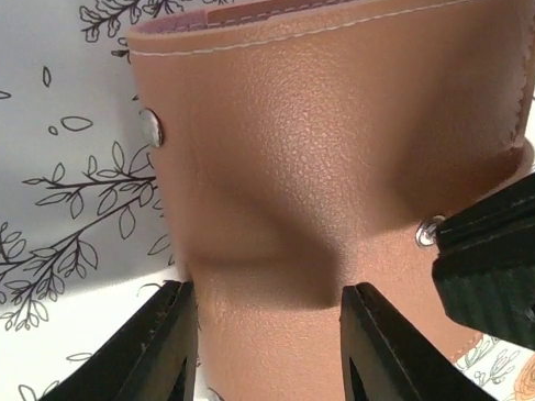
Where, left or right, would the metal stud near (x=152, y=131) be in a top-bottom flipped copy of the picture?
left

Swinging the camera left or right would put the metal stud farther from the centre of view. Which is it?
right

